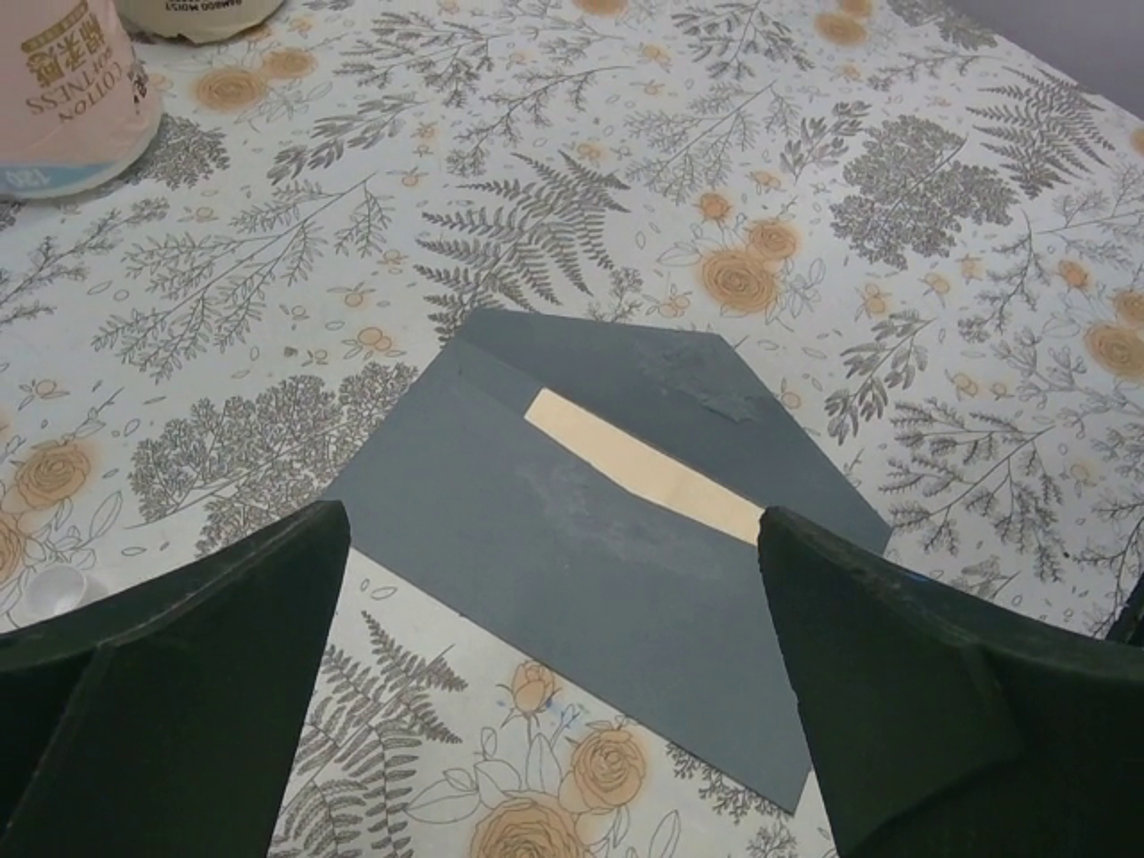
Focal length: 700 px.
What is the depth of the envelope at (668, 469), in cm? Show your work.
True size ≈ 15.9 cm
Opposite edges: (550, 667), (737, 356)
Size in the image = √((737 − 550)² + (667 − 356)²) = 363 px
Depth = focal length × true size / size in the image = 700 × 15.9 / 363 = 30.7 cm
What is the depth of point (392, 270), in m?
0.35
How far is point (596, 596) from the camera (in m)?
0.28
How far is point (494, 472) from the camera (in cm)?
30.4
